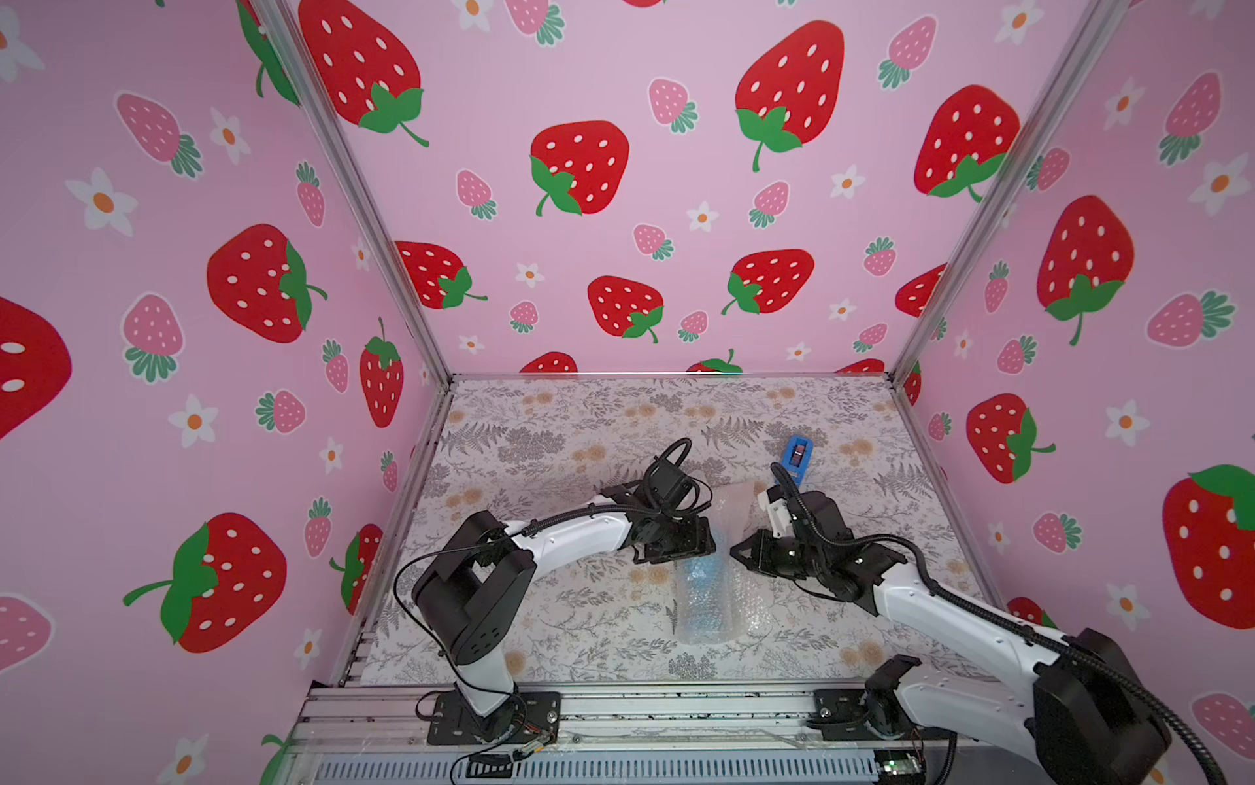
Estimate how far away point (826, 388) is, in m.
1.228
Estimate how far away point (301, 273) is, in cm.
76.7
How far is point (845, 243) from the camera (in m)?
1.006
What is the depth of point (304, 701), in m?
0.773
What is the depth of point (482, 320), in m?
1.129
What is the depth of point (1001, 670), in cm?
46.9
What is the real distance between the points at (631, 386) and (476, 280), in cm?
43.7
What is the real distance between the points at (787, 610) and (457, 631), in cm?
61.3
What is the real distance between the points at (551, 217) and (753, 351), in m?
0.584
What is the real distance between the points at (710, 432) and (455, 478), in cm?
58.5
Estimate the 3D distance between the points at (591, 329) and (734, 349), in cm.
36.4
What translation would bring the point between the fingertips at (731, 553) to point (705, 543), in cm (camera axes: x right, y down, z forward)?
-5.3, -3.1, -5.5
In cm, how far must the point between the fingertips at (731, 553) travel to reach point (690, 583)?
9.0
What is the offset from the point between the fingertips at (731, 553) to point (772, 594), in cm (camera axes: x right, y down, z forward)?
8.4, 8.8, 4.3
